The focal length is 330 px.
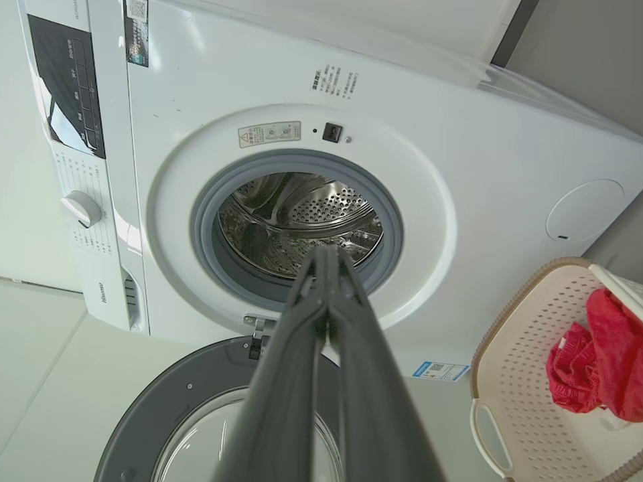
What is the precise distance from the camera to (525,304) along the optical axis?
508 millimetres

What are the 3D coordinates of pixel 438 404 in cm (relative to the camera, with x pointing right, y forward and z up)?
(32.0, 90.6, -45.1)

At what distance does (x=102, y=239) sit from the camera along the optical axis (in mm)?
534

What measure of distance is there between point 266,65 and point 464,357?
695mm

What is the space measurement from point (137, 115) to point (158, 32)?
0.102m

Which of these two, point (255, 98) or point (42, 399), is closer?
point (255, 98)

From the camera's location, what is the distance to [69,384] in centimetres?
113.3

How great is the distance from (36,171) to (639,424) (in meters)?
1.616

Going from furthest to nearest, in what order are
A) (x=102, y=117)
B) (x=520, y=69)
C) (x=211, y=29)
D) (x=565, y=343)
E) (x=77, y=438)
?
(x=77, y=438) → (x=520, y=69) → (x=565, y=343) → (x=102, y=117) → (x=211, y=29)

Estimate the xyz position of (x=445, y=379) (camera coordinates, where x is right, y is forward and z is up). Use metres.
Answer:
(0.296, 0.789, -0.331)

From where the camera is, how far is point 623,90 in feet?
1.799

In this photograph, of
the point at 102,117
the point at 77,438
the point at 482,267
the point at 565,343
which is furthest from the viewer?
the point at 77,438

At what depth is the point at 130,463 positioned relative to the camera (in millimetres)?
505

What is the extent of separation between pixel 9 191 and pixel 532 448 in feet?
5.436

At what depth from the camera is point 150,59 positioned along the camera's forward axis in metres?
0.356

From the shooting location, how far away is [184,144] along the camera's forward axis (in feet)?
1.391

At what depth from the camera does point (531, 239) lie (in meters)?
0.517

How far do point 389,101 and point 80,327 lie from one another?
4.804 ft

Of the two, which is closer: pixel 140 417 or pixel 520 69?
pixel 140 417

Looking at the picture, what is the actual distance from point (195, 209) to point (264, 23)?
27.4cm

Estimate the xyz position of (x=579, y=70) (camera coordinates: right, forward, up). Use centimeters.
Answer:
(52.0, 64.5, 34.4)

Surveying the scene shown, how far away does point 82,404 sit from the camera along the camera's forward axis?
1.093 m
